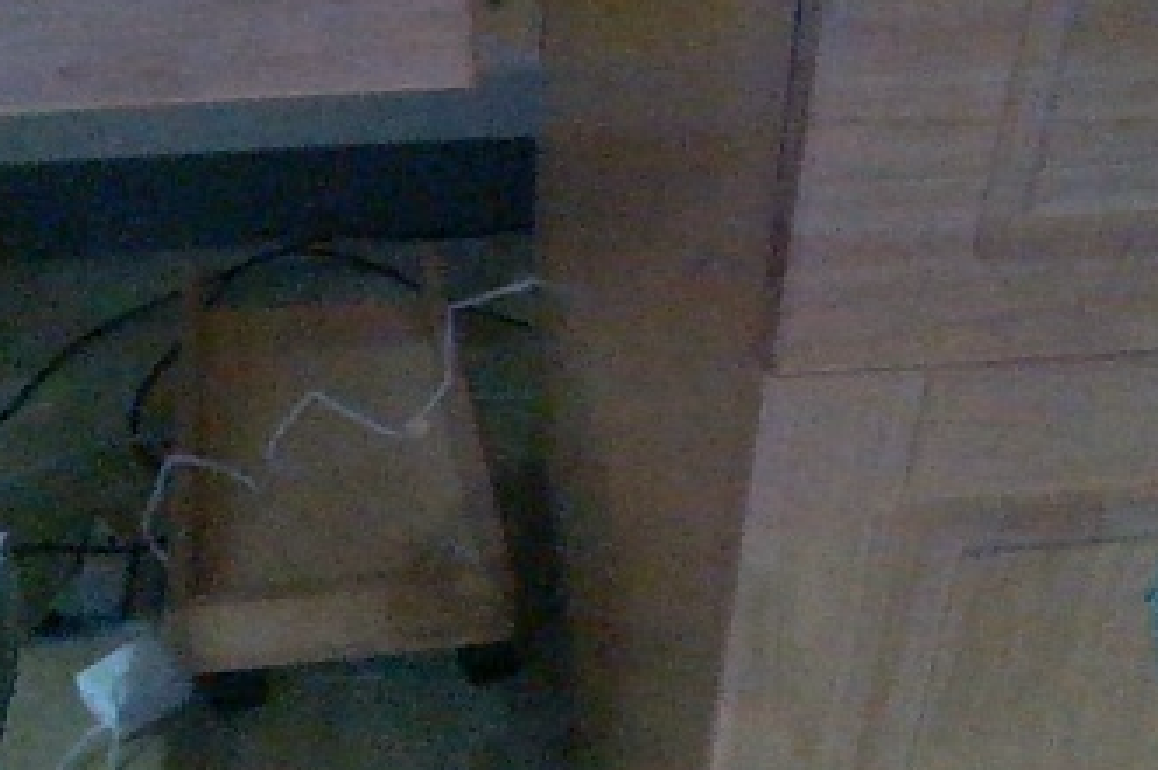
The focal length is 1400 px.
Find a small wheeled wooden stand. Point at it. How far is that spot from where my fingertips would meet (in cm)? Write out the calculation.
Where the fingertips would meet: at (569, 585), depth ≈ 10.0 cm
Small wheeled wooden stand: at (337, 484), depth ≈ 110.5 cm
Forward = object depth - fingertip depth = 110.5 - 10.0 = 100.5 cm
Right of the fingertips ≈ -10.5 cm
Down from the fingertips ≈ 14.6 cm
Straight-line distance = √(forward² + right² + down²) = √(100.5² + (-10.5)² + 14.6²) = 102.1 cm
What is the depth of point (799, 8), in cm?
42.8
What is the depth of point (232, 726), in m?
1.036
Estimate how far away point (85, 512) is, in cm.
125.1
